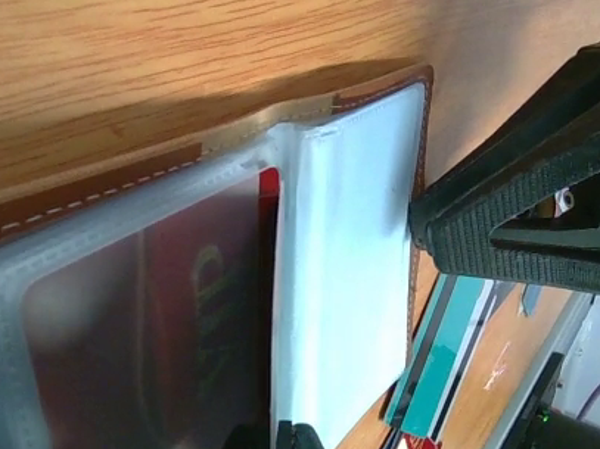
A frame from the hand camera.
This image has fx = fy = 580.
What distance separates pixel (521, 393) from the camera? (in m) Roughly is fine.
Maybe 0.50 metres.
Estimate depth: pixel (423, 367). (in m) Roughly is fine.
Estimated at 0.23 metres.
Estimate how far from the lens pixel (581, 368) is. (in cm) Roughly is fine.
That's 83 centimetres.
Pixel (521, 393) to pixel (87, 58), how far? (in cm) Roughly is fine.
50 centimetres or so.
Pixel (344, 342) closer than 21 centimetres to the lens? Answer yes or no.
Yes.
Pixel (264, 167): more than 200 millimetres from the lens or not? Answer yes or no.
No.
